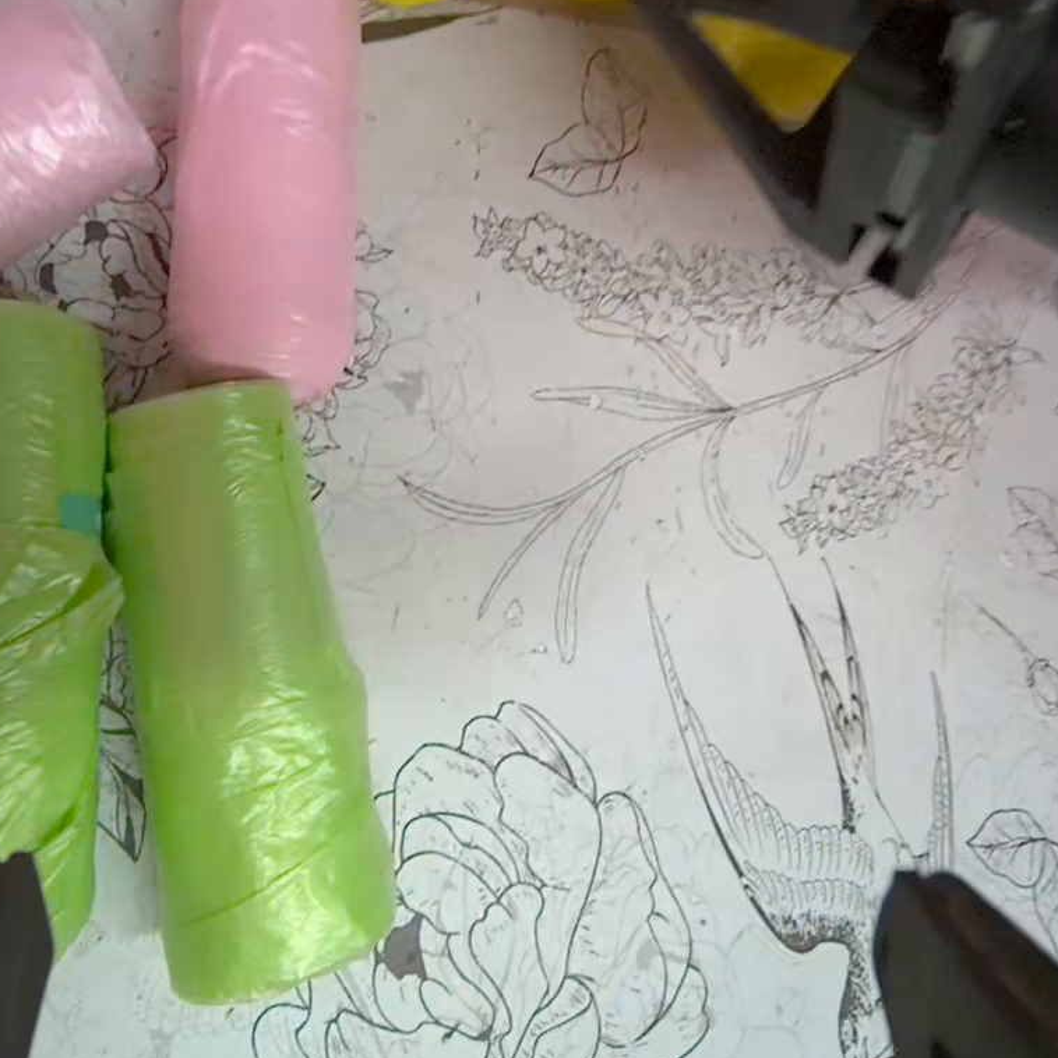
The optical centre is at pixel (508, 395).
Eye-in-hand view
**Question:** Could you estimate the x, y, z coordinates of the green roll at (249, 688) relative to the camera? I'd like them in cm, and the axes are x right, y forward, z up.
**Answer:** (-5.2, 22.3, -6.6)

